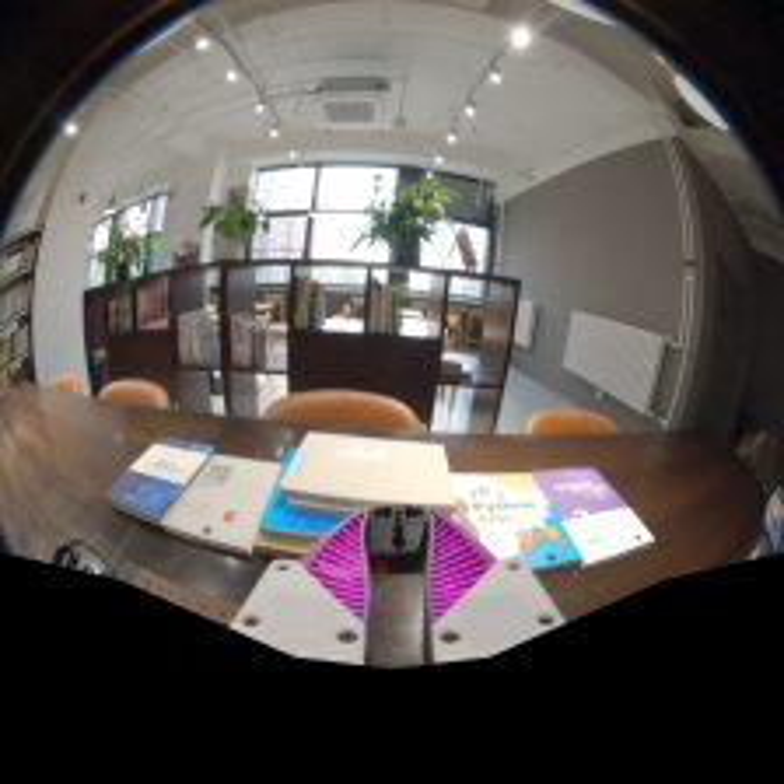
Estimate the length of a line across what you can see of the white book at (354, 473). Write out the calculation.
Actual size ≈ 22.8 cm
Edges: (293, 468), (450, 482)
Size in the image = √((450 − 293)² + (482 − 468)²) = 158 px
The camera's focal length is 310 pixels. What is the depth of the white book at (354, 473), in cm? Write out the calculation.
Depth = focal length × actual size / size in the image = 310 × 22.8 / 158 = 44.7 cm
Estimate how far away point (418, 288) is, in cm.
517.9
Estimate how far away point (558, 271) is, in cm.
353.8
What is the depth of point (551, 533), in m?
0.410
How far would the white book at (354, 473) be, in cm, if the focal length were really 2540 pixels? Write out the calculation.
Depth = focal length × actual size / size in the image = 2540 × 22.8 / 158 = 366.5 cm
